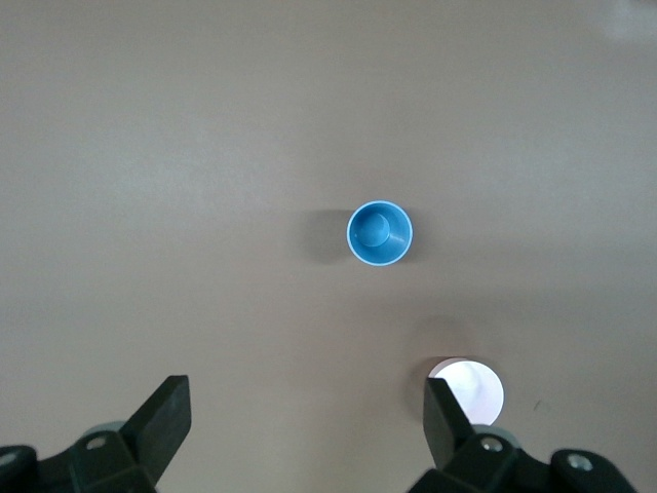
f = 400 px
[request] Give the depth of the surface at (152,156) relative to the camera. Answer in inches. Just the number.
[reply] 23.5
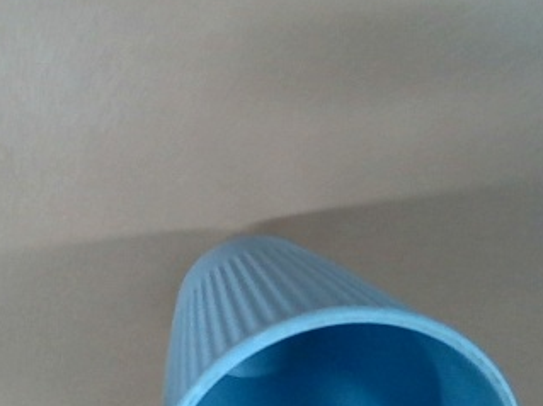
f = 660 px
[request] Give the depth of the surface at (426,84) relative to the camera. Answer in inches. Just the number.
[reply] 10.0
